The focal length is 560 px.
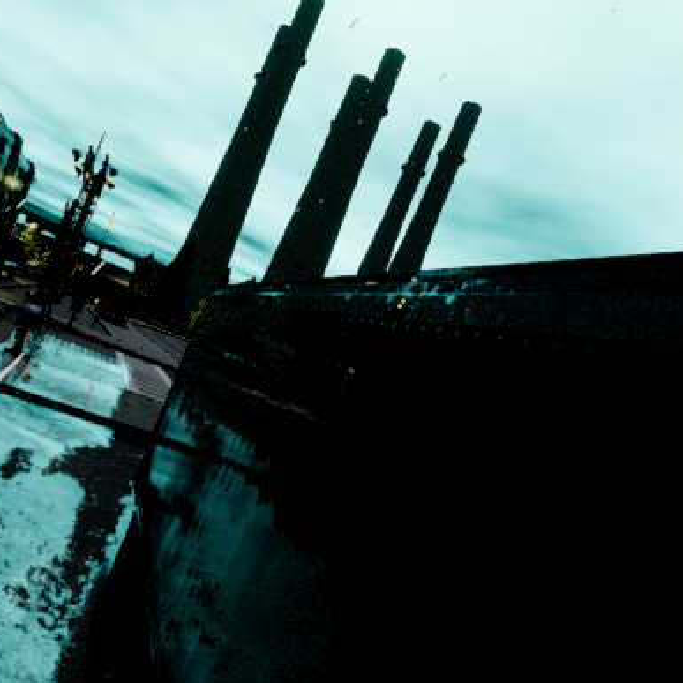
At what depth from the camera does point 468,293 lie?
2124 millimetres

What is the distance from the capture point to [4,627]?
16.4 ft

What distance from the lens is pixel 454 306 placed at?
216 cm

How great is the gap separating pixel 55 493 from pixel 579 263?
30.3 feet

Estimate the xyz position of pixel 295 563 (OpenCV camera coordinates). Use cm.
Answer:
(-21, 100, 244)

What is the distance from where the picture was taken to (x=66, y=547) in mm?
7076

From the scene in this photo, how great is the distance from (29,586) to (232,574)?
430 centimetres

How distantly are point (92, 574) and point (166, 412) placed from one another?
7.46ft

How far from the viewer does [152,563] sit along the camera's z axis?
184 inches

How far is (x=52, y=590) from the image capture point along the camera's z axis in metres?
5.97

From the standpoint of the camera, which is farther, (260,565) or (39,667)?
(39,667)

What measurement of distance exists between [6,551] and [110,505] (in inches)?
113

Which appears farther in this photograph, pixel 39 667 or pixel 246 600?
pixel 39 667

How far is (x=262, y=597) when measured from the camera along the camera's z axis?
2.59m

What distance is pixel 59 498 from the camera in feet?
28.0

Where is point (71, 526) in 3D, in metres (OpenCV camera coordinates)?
(-3.98, 2.74, 7.75)

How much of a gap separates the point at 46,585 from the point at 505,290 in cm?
639

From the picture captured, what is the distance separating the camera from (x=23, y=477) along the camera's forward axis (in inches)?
345

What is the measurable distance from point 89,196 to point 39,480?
27561 millimetres

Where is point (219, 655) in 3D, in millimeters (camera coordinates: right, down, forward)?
(-632, 1623, 2744)
